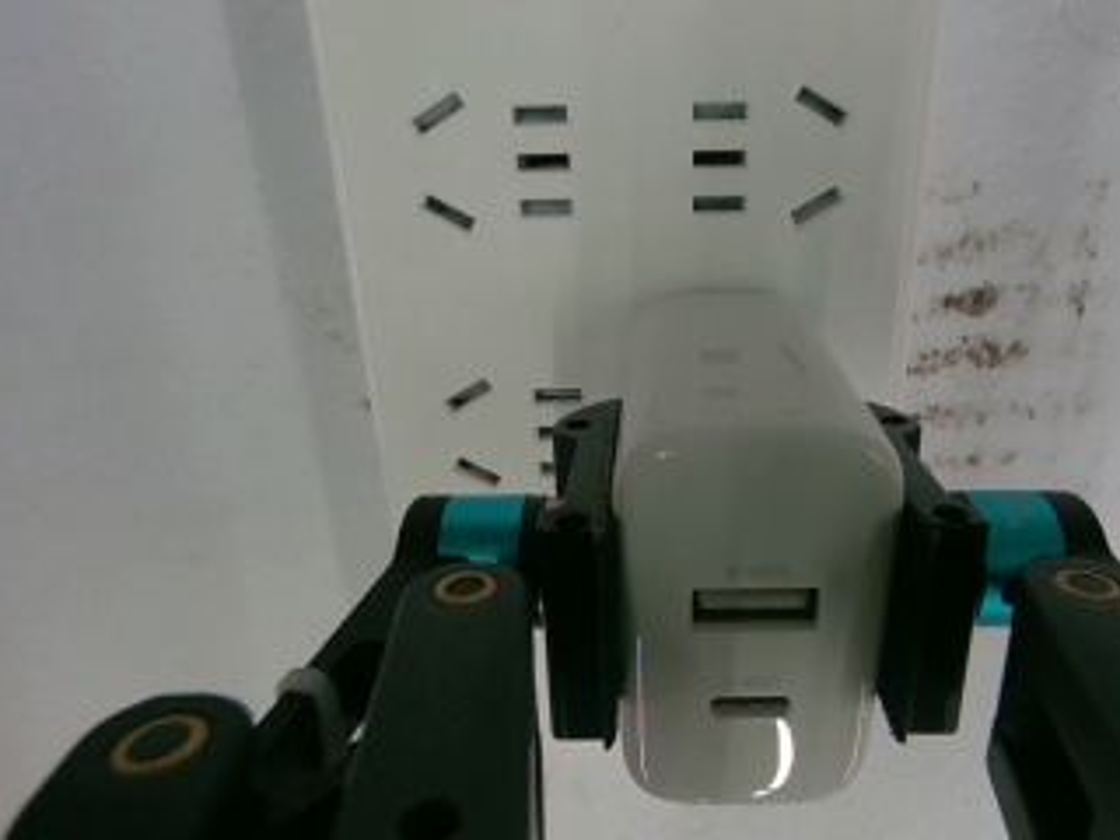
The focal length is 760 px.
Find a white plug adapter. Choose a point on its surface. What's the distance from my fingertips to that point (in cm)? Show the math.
Where the fingertips would meet: at (709, 477), depth ≈ 11.2 cm
White plug adapter: at (757, 463), depth ≈ 7.5 cm
Ahead = object depth - fingertip depth = 7.5 - 11.2 = -3.7 cm
Right of the fingertips ≈ 0.2 cm
Down from the fingertips ≈ -0.4 cm
Distance = √(ahead² + right² + down²) = √((-3.7)² + 0.2² + (-0.4)²) = 3.7 cm
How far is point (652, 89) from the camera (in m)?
0.101
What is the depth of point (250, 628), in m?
0.172
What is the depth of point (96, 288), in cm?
14.0
